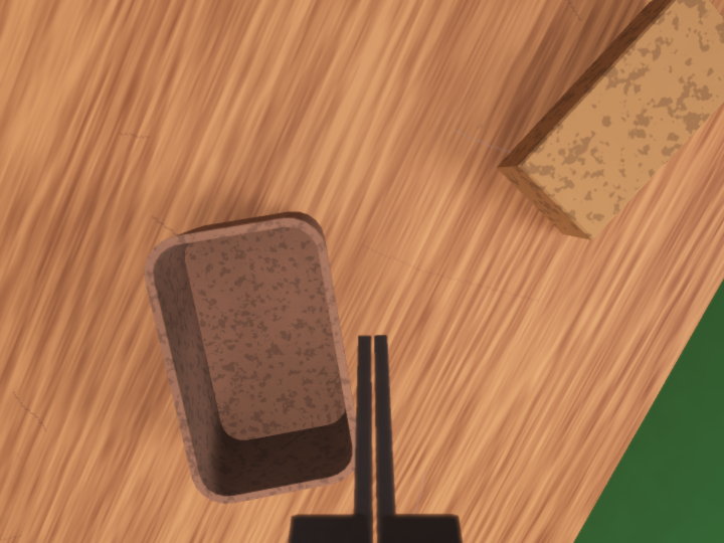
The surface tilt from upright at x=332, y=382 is 90°.
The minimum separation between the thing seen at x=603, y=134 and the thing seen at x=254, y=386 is 2.8 inches.
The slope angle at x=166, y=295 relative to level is 90°.
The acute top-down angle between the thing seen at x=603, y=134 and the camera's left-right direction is 47°.
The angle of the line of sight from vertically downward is 11°.
